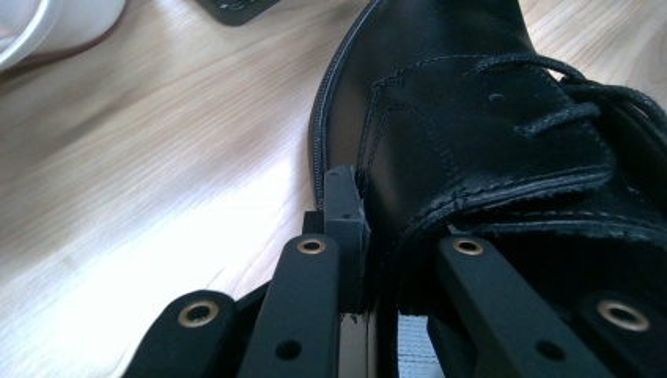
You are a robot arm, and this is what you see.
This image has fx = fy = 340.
[request] Report the point-to-point distance between the surface at [444, 88] and the surface at [312, 208].
[1] 6.2cm [2] 10.4cm [3] 17.7cm
[reply] 2
[request] closer to camera: the surface at [172, 202] or the surface at [491, 139]?
[1] the surface at [172, 202] [2] the surface at [491, 139]
[reply] 2
[request] depth check: the surface at [142, 318] beyond the surface at [428, 114]?
[1] Yes [2] No
[reply] 1
[request] how much farther is the surface at [10, 153] compared to the surface at [444, 88]
[1] 6.4cm [2] 12.3cm
[reply] 1
[request] distance from camera to the surface at [312, 208]?
[1] 77.6cm [2] 18.6cm [3] 38.0cm
[reply] 2
[request] The surface at [428, 114] and the surface at [172, 202]: distance?
[1] 13.6cm [2] 27.2cm
[reply] 1
[request] I want to know how far the surface at [10, 153] is from the surface at [142, 318].
[1] 10.3cm [2] 18.0cm [3] 6.0cm [4] 3.4cm
[reply] 1
